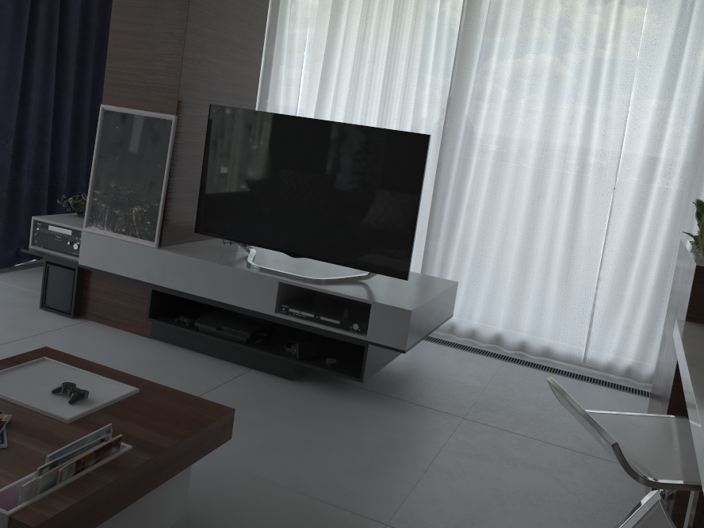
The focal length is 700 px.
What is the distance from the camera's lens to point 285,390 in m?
3.38

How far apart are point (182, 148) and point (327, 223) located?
0.90 m

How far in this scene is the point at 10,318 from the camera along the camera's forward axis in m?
3.80

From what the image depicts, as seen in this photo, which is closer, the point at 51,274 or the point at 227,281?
the point at 227,281

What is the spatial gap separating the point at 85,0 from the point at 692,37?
411cm

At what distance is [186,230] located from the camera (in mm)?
3896

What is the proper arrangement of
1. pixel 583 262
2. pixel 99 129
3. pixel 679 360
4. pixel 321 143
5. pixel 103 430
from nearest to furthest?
1. pixel 103 430
2. pixel 679 360
3. pixel 321 143
4. pixel 99 129
5. pixel 583 262

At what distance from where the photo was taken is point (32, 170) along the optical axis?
4.91 m

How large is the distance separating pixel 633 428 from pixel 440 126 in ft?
10.2

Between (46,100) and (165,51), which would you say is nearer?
(165,51)

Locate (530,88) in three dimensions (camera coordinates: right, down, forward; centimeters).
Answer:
(112, -109, 430)

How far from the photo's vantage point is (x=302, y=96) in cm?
493

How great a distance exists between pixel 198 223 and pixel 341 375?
3.82 ft

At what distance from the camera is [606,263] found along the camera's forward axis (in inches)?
169

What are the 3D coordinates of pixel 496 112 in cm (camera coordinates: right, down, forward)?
(93, -97, 444)

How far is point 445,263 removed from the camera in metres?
4.65

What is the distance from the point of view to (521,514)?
2.59 metres

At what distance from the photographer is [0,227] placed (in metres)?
4.73

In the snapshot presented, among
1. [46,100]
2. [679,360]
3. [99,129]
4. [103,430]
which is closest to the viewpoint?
[103,430]

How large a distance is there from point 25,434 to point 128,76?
2.31 metres

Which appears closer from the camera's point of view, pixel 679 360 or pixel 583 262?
pixel 679 360

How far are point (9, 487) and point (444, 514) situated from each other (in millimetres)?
1440

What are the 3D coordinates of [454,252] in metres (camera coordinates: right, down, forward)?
(0.68, -0.08, 4.66)
